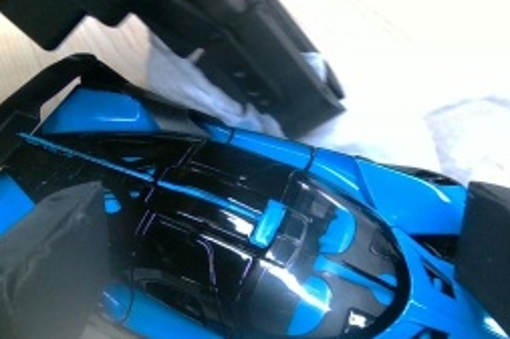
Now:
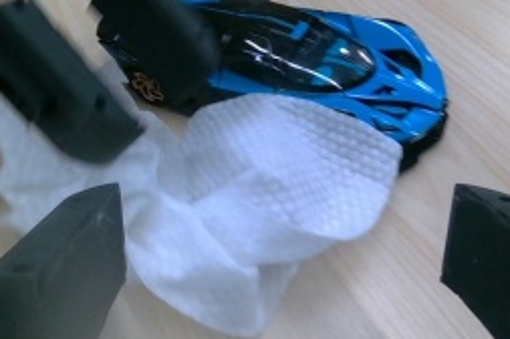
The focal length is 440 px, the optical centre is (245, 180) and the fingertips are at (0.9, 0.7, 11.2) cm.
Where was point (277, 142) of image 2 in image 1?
out of view
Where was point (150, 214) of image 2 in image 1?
out of view
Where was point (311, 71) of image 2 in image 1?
[291, 297]
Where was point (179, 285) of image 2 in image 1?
out of view
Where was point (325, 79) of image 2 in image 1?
[317, 313]
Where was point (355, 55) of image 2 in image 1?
[371, 252]
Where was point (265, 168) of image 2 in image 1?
out of view
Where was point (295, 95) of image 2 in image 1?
out of view
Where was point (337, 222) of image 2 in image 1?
out of view
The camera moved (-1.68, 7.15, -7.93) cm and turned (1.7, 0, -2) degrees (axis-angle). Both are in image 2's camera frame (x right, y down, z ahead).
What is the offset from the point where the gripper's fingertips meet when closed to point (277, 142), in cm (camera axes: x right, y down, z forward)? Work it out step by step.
In image 1: out of view, so can't triangulate
Estimated depth ~ 14.8 cm
Right of the camera = (x - centre x) * depth / focal length = (277 - 245) * 14.8 / 440 = 1.1 cm
Down from the camera = (y - centre y) * depth / focal length = (142 - 180) * 14.8 / 440 = -1.3 cm
From the fingertips = (right, down, depth) - fingertips = (1.1, -1.3, 14.8) - (0.9, 0.7, 11.2) = (0.2, -2.0, 3.6) cm
Would closing now pinch that exact spot? no
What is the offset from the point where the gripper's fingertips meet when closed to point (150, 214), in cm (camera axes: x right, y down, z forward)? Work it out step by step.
In image 1: out of view, so can't triangulate
Estimated depth ~ 12.4 cm
Right of the camera = (x - centre x) * depth / focal length = (150 - 245) * 12.4 / 440 = -2.7 cm
Down from the camera = (y - centre y) * depth / focal length = (214 - 180) * 12.4 / 440 = 1.0 cm
From the fingertips = (right, down, depth) - fingertips = (-2.7, 1.0, 12.4) - (0.9, 0.7, 11.2) = (-3.6, 0.3, 1.2) cm
Would closing now pinch that exact spot? maybe
